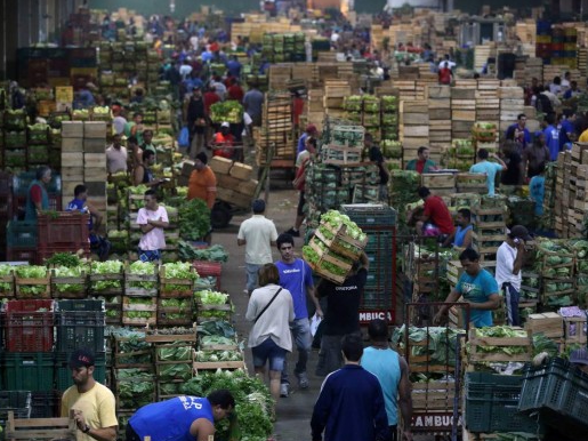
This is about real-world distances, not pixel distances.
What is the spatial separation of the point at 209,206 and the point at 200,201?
55cm

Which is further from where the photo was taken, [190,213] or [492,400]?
[190,213]

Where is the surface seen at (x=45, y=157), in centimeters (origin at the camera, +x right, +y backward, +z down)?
(-404, -2592, -103)

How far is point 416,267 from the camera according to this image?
19122 millimetres

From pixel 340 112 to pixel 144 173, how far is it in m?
6.55

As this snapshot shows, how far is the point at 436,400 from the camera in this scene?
14.5 meters

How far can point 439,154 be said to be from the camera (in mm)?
30357

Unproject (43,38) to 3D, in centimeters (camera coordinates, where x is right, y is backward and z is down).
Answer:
(-907, -5790, -660)

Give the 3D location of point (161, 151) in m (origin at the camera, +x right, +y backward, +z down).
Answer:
(-2.49, -30.08, -1.30)

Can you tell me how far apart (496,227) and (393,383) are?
7.12 meters

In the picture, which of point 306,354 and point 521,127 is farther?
point 521,127

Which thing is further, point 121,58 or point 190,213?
point 121,58

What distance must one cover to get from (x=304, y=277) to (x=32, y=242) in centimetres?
535

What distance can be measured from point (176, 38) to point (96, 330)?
6277cm

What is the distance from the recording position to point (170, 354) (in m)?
14.7

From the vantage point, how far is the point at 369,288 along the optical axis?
19.2 metres

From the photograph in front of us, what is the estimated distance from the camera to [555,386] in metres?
11.2

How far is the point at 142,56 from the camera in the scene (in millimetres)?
49190

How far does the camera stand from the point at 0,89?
26.7m

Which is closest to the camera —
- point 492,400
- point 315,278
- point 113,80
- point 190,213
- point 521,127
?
point 492,400

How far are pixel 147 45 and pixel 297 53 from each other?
4844 mm

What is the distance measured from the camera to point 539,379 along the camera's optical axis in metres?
11.4

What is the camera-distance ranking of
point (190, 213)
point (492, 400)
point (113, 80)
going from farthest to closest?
point (113, 80), point (190, 213), point (492, 400)
